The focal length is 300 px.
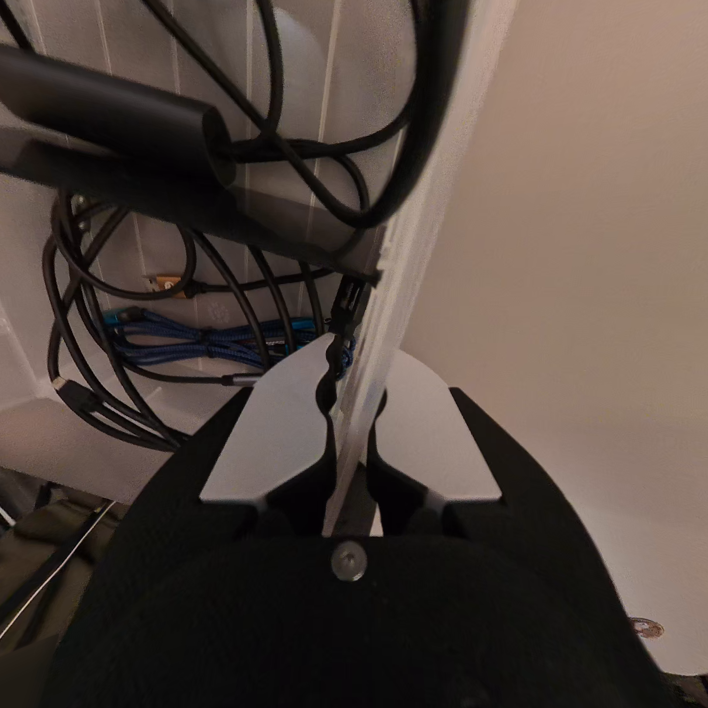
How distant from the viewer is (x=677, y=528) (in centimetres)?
19.5

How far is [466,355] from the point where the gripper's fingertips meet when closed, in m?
0.070

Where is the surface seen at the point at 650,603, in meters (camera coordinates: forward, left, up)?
(0.237, -0.237, -0.199)

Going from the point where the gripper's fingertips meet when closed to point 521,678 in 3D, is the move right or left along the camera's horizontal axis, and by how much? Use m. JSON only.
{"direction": "right", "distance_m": 0.023}

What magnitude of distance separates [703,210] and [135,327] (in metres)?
0.297

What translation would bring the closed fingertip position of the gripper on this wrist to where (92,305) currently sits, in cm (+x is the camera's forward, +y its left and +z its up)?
(4.0, 16.2, 2.3)

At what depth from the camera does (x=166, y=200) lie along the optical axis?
0.331ft

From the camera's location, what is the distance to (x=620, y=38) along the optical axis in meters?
0.099

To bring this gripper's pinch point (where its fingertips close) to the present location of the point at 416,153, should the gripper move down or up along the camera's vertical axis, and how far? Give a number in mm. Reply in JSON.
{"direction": "up", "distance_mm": 32}

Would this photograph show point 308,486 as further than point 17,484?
No

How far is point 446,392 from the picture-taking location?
0.093 meters

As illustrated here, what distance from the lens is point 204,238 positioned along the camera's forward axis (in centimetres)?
14.5

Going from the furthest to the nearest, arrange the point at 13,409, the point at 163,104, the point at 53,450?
the point at 53,450, the point at 13,409, the point at 163,104

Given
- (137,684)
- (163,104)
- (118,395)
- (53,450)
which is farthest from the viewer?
(53,450)

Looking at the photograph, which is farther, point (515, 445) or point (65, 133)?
point (65, 133)

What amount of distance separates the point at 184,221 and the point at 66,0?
135mm

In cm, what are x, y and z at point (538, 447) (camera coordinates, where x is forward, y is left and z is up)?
(18.9, -11.7, -5.9)

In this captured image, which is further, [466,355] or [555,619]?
[466,355]

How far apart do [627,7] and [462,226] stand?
0.077 meters

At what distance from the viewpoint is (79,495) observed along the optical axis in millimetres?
448

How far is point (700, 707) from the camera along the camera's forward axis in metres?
1.451

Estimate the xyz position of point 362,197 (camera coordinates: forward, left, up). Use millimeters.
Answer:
(137, -4, 72)

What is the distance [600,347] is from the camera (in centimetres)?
15.0

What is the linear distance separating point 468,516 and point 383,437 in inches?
1.02

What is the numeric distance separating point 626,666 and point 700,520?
0.783ft

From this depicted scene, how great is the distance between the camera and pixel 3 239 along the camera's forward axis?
197 millimetres
